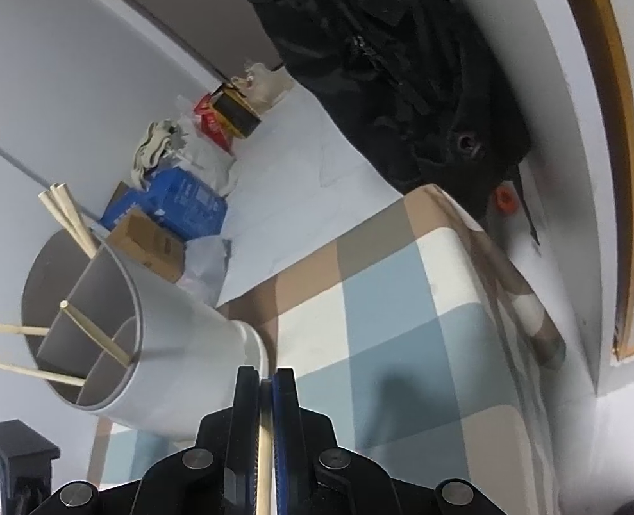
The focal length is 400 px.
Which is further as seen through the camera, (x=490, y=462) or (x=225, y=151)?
(x=225, y=151)

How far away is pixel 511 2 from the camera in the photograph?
148 millimetres

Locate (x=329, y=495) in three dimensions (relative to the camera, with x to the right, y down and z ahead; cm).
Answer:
(0.4, 5.0, 7.2)

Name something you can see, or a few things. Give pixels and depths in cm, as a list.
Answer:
- black backpack (371,12): 24.6 cm

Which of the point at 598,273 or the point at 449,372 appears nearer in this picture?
the point at 449,372

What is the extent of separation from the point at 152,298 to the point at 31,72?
1.771 meters

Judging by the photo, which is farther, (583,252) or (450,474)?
(583,252)

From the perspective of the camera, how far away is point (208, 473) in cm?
7.2

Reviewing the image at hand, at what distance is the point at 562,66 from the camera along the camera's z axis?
0.138m

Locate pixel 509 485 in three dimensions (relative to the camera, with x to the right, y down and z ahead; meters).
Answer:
(0.093, 0.101, 0.144)

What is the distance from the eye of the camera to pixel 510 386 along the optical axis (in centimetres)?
17.9

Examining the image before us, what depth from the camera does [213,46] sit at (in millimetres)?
2226

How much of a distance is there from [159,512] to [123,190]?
1657 mm

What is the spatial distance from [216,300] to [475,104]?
42.18 inches

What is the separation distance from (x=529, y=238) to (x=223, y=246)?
967 millimetres

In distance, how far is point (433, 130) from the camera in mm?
319

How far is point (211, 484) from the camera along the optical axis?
72mm

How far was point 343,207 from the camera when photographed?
1.097 metres
